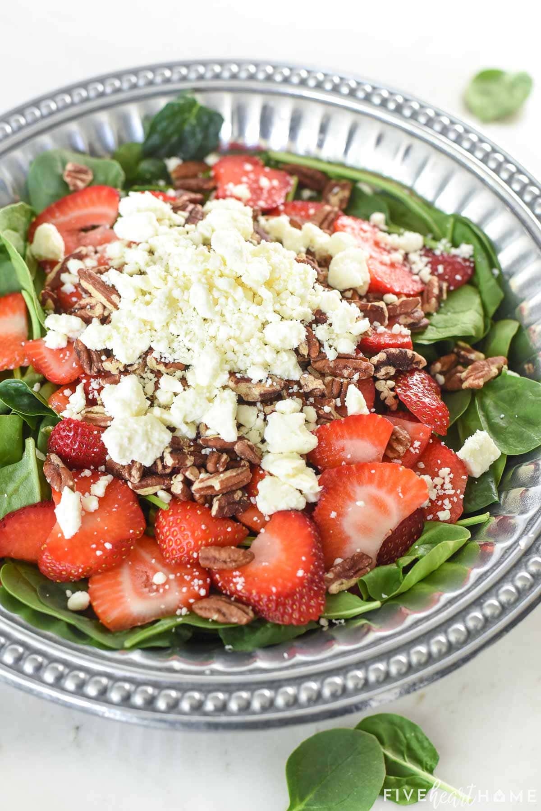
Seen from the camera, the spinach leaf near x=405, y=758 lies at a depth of 17.4 inches.
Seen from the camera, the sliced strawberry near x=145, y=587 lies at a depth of 17.4 inches.
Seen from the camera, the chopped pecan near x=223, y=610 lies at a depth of 17.0 inches.
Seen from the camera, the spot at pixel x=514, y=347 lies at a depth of 20.3 inches.
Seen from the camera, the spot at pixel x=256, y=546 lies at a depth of 17.5 inches.
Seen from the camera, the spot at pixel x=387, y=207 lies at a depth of 22.0 inches.
